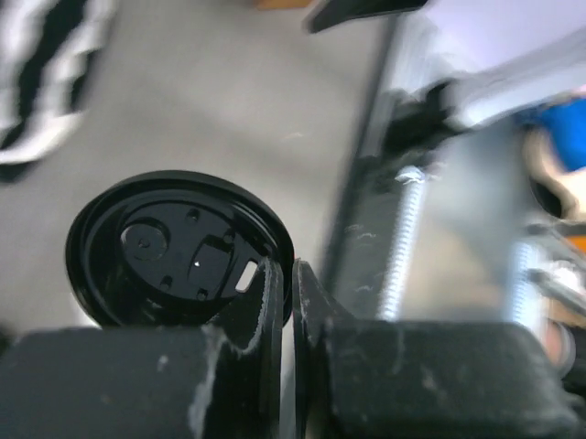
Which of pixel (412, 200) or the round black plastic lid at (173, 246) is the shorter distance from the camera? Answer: That's the round black plastic lid at (173, 246).
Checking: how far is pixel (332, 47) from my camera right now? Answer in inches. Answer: The depth is 23.8 inches.
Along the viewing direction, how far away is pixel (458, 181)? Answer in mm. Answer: Maybe 726 millimeters.
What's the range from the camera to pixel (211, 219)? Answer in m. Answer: Depth: 0.152 meters.
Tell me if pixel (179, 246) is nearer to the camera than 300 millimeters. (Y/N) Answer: Y.
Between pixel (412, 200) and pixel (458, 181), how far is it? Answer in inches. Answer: Roughly 5.9 inches in a straight line.
